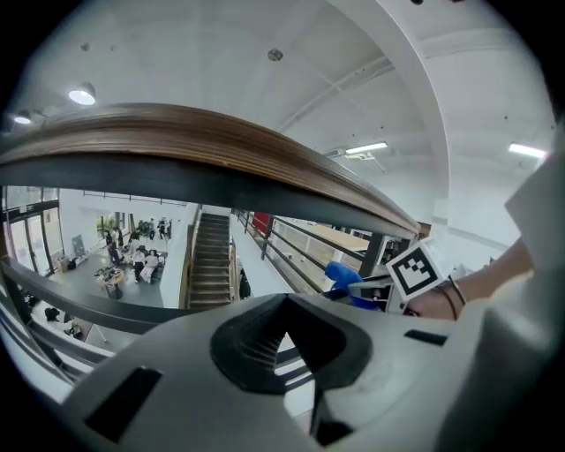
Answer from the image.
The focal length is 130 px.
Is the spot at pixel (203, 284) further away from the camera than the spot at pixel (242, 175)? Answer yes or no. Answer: Yes.
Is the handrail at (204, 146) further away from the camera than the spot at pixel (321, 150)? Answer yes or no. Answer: No.
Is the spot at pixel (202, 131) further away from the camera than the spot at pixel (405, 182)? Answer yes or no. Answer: No.
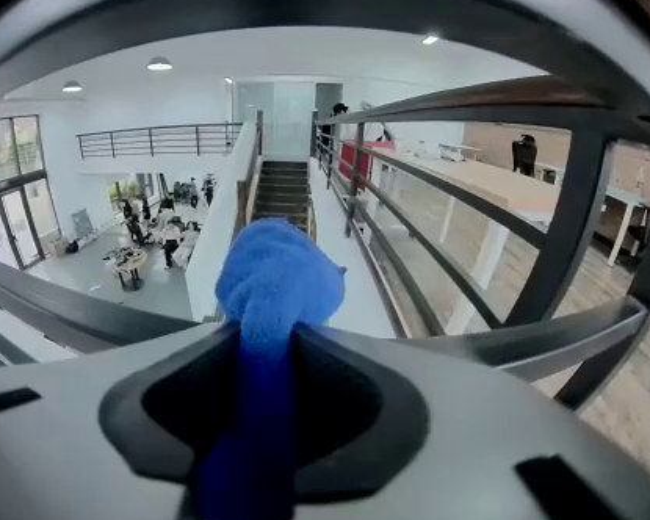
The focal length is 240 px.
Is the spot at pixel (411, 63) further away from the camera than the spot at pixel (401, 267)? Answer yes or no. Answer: Yes.
